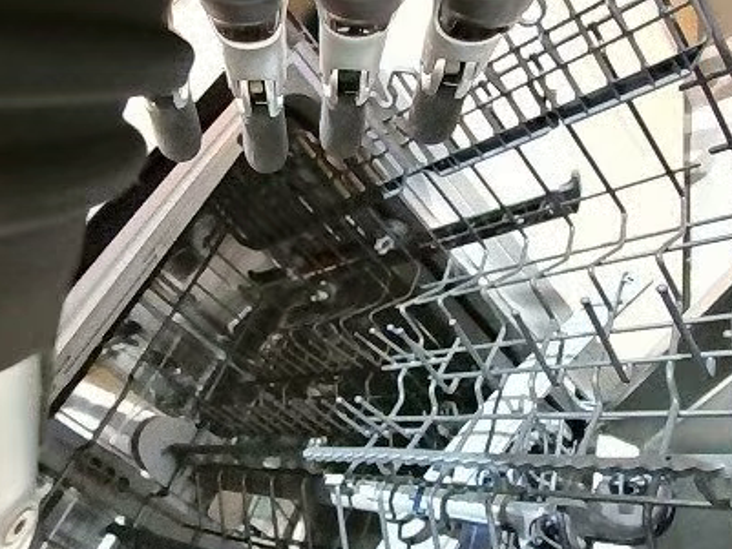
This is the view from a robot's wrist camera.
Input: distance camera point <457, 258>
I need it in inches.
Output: Its depth is about 22.2 in.
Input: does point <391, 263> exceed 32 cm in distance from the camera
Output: yes
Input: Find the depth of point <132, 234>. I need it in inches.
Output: 12.9 in or so.
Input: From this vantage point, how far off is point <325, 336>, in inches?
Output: About 21.1 in from the camera.
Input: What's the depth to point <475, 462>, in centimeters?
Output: Estimated at 29.5 cm.
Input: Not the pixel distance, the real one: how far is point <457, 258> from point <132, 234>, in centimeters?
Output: Close to 32.3 cm.
